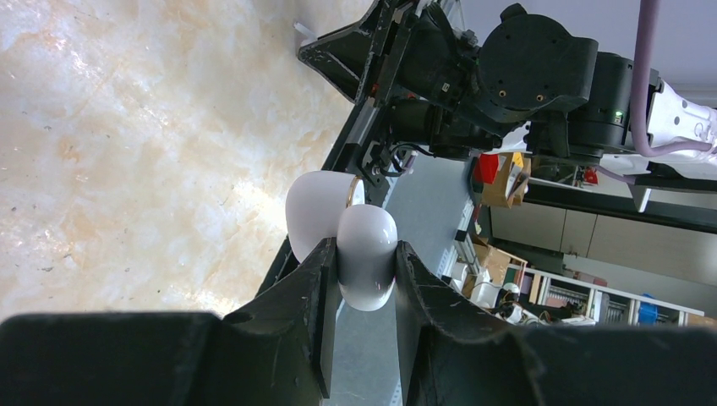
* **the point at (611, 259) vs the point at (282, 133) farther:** the point at (611, 259)
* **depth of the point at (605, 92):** 0.27m
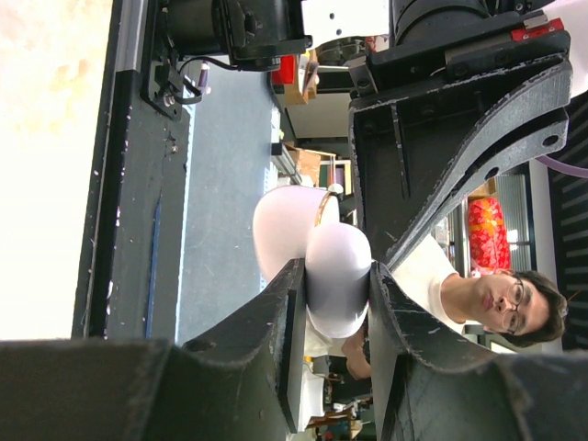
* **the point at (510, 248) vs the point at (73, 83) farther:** the point at (510, 248)
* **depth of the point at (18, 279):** 0.28m
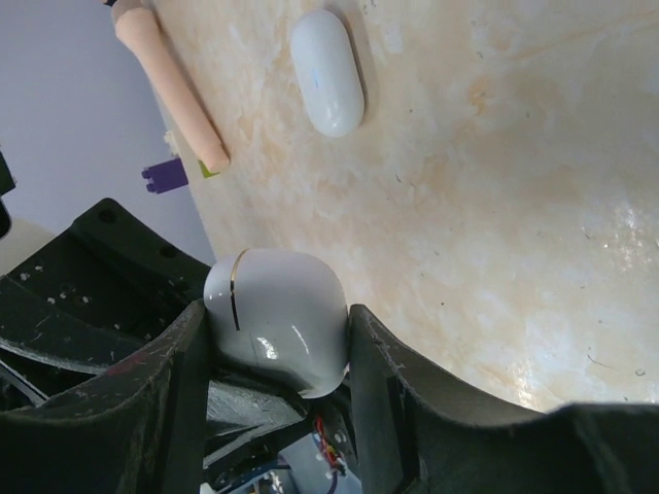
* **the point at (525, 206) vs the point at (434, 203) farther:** the point at (434, 203)
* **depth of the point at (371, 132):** 0.25m
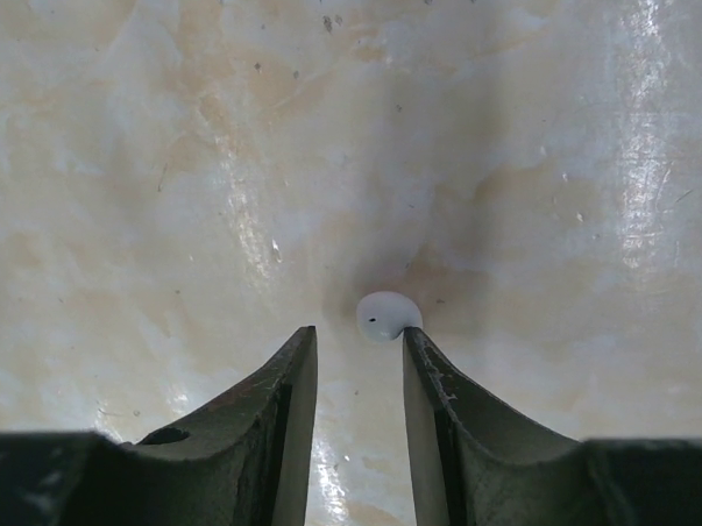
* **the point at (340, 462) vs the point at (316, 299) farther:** the point at (340, 462)
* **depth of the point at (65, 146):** 0.16m
